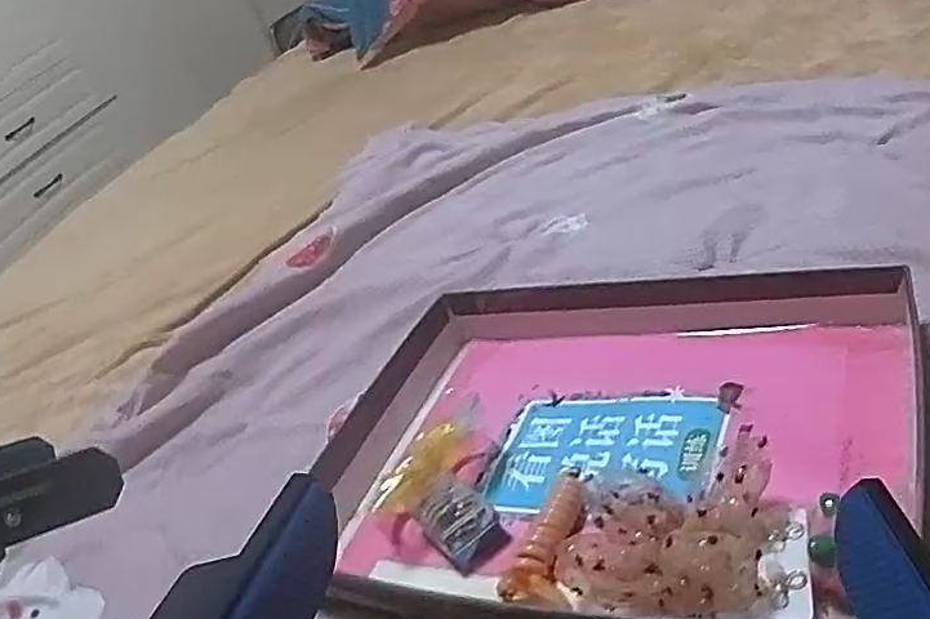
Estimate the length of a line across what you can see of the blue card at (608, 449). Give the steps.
True size ≈ 12.4 cm
Edges: (495, 464), (722, 434)
Size in pixels = √((722 - 495)² + (464 - 434)²) = 229 px
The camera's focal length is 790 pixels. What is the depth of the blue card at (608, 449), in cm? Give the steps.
Depth = focal length × true size / size in pixels = 790 × 12.4 / 229 = 42.8 cm
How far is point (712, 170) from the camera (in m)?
0.633
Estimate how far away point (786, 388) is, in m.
0.415
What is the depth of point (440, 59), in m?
1.310
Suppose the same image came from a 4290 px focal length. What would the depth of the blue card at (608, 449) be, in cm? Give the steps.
Depth = focal length × true size / size in pixels = 4290 × 12.4 / 229 = 232.3 cm
